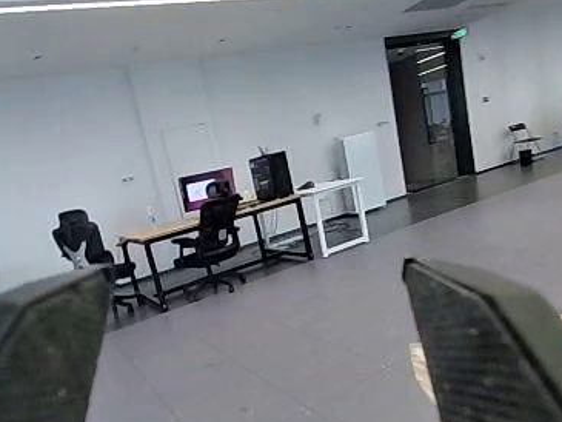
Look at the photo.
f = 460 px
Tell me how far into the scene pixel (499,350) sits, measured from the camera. 6.7cm
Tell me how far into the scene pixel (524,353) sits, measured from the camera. 6.4cm
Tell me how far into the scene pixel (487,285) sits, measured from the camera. 7.6cm
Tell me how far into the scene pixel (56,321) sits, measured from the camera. 7.3cm
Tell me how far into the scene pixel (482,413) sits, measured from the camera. 7.2cm
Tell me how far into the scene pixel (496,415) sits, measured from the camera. 6.8cm
